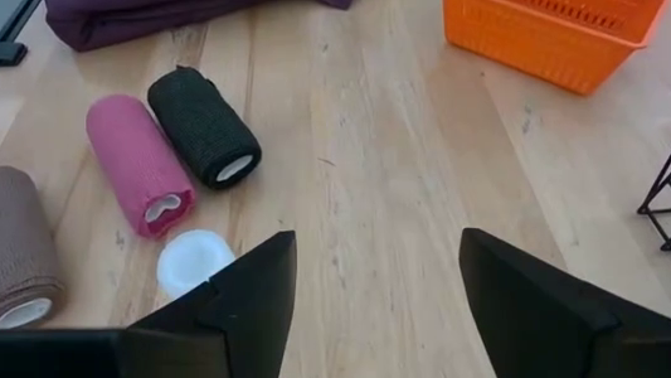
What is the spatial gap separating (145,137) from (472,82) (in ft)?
0.793

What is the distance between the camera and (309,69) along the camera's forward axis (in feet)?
1.097

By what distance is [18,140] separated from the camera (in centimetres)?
29.9

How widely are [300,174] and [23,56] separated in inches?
11.23

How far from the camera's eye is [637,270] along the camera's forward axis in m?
0.225

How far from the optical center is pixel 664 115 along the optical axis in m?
0.292

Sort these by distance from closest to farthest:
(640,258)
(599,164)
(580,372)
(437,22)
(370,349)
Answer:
(580,372)
(370,349)
(640,258)
(599,164)
(437,22)

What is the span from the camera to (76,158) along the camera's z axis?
0.288 m

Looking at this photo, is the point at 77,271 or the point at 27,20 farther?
the point at 27,20

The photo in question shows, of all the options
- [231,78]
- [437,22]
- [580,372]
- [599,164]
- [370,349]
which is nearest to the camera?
[580,372]

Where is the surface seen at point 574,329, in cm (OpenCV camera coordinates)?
(3.7, 2.2, 6.3)

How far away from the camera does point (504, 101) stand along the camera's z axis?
306 mm

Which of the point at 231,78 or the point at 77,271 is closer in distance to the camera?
the point at 77,271

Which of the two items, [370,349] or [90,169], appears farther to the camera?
[90,169]

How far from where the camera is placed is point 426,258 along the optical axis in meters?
0.234

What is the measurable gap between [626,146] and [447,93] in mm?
127

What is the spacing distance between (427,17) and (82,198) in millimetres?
318

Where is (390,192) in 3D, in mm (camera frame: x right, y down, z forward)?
(35, 2, 261)

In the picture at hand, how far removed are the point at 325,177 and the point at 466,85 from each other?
0.140 meters

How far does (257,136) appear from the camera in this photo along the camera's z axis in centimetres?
29.3

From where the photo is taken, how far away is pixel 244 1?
379mm

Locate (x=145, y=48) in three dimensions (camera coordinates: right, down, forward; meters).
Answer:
(-0.169, -0.125, 0.358)

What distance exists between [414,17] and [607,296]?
0.353 metres
